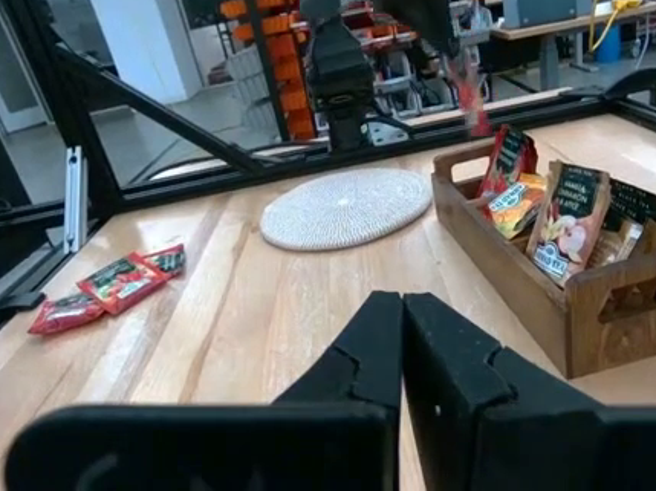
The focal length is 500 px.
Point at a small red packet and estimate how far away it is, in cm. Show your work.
Position in the image: (126, 282)
Opposite edges: (95, 300), (148, 265)
Apparent size = √((148 − 95)² + (300 − 265)²) = 64 px
True size ≈ 6.2 cm
Depth = focal length × true size / apparent size = 500 × 6.2 / 64 = 48.4 cm
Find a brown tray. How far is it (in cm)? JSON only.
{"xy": [615, 320], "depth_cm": 27.8}
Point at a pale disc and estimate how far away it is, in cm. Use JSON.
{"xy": [350, 207], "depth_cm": 56.0}
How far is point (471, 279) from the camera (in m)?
0.398
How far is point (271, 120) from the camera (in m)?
2.700
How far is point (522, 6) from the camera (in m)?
1.983
